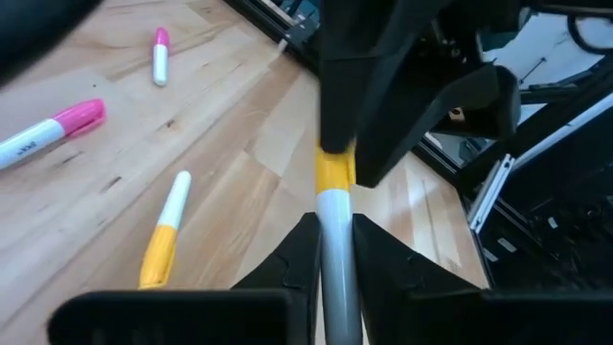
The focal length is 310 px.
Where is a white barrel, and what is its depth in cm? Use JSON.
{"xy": [45, 132], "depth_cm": 17.0}
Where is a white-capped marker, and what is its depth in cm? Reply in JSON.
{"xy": [158, 259], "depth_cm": 16.5}
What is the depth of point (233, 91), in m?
0.336
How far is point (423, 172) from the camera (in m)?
0.544
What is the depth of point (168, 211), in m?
0.187
